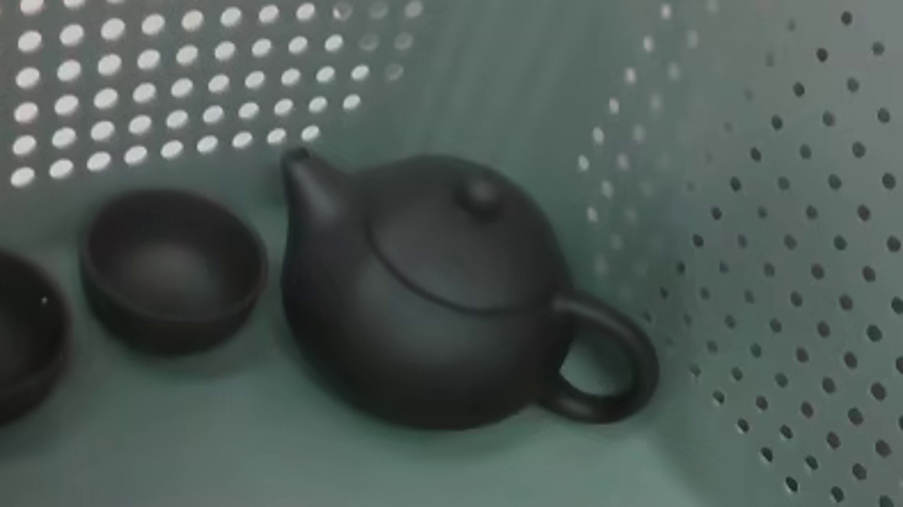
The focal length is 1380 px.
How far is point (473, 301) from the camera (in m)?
0.36
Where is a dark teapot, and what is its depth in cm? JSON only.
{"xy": [434, 303], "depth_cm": 35.7}
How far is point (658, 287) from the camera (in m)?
0.38
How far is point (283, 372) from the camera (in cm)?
38.2
